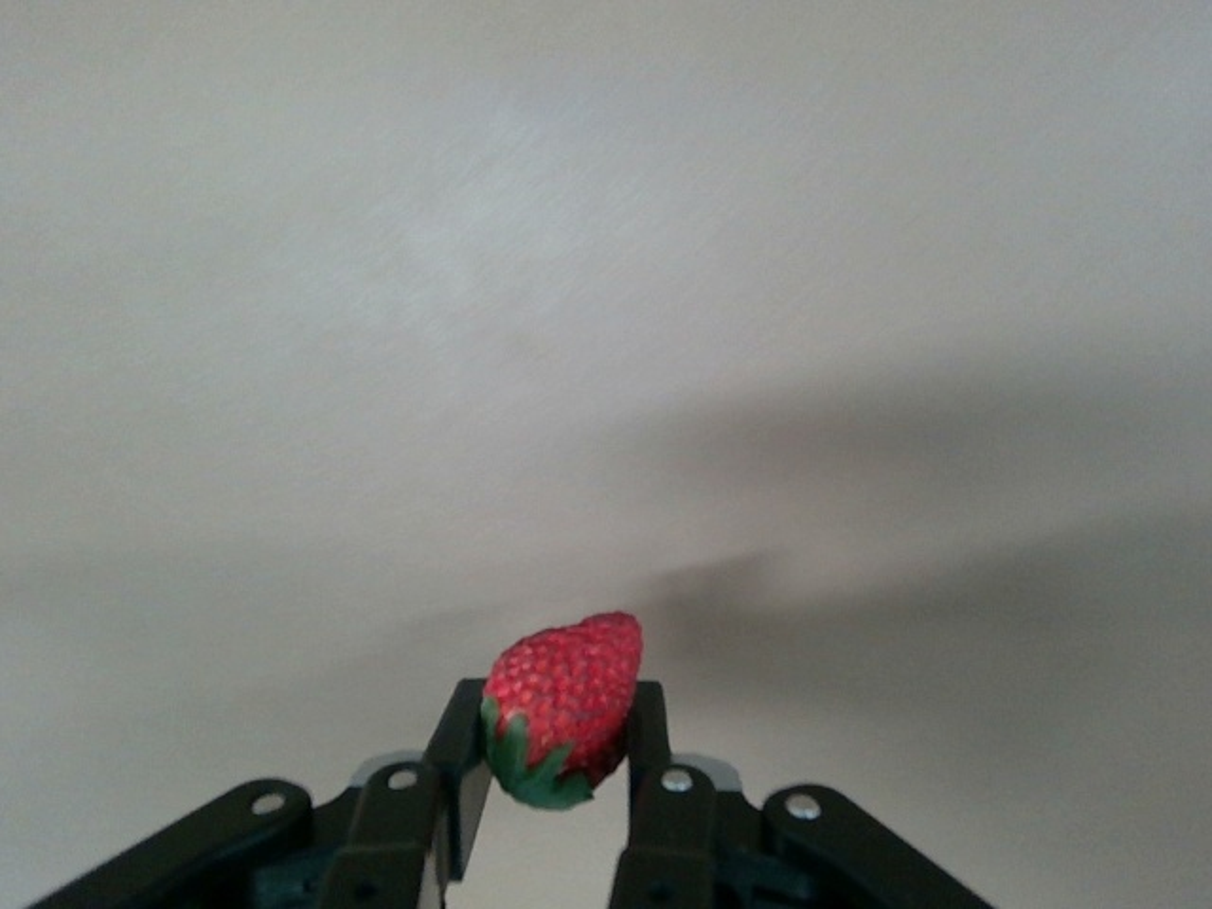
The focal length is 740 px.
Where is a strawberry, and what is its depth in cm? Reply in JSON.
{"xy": [561, 686], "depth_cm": 13.2}
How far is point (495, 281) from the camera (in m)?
0.217
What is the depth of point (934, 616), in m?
0.214
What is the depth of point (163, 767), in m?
0.263
